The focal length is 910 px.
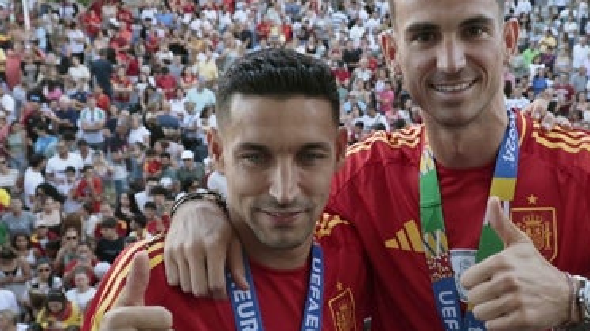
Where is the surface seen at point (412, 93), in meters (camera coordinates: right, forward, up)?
(0.33, 2.52, 0.20)

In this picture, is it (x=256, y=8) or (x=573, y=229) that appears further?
(x=256, y=8)

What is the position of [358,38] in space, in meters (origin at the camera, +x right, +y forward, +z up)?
(1.54, 21.88, 3.01)

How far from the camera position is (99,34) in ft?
72.4

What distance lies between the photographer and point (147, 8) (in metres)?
25.0

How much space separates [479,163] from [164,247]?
877mm

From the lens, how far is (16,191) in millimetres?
11234

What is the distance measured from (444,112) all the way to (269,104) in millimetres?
475

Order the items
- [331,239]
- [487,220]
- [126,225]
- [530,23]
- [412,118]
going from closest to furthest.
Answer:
[487,220], [331,239], [126,225], [412,118], [530,23]

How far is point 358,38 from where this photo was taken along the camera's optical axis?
21876mm

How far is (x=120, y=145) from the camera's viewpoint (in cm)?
1315

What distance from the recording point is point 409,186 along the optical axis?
2523 millimetres

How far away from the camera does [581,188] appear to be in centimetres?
236

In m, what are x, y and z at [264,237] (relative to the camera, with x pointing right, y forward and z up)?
(-0.07, 2.24, -0.18)

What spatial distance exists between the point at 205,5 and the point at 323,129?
2547cm

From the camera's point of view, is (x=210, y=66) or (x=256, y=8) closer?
(x=210, y=66)

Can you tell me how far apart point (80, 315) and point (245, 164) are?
6092 millimetres

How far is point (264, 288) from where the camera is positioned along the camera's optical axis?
7.54ft

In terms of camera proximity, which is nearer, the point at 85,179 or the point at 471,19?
the point at 471,19

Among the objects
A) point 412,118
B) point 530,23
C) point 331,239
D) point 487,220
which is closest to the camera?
point 487,220

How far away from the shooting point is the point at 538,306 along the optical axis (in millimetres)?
1851

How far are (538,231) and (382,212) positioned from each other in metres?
0.43

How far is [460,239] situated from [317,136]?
481 millimetres
